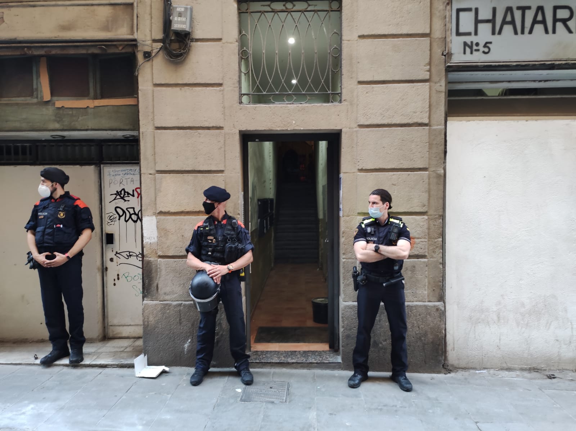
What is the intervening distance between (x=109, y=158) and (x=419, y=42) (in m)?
4.18

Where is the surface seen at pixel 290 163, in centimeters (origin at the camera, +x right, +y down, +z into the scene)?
(11, -221, 1723)

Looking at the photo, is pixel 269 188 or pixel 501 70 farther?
pixel 269 188

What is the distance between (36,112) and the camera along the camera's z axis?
516cm

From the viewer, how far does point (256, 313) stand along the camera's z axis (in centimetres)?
676

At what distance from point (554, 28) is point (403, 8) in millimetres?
1718

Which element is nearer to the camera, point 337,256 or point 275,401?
point 275,401

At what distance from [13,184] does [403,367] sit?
546 centimetres

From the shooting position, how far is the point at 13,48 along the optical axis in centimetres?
489

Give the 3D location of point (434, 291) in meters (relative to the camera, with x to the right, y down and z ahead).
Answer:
(1.69, 0.87, 4.70)

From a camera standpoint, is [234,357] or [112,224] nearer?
[234,357]

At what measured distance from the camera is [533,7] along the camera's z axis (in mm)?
4602

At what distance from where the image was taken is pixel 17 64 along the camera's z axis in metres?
5.20

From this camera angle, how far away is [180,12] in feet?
15.1

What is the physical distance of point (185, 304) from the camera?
15.8ft

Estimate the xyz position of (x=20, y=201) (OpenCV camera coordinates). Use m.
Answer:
(-3.62, -0.19, 5.52)

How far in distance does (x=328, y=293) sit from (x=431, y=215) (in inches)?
63.1

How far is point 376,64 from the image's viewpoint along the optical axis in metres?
4.64

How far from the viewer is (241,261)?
14.1 ft

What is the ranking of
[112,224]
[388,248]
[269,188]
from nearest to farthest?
[388,248] → [112,224] → [269,188]

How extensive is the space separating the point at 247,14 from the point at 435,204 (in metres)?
3.15

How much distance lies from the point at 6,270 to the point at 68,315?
4.81 ft

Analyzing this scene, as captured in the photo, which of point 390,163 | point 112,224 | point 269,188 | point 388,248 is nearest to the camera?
point 388,248
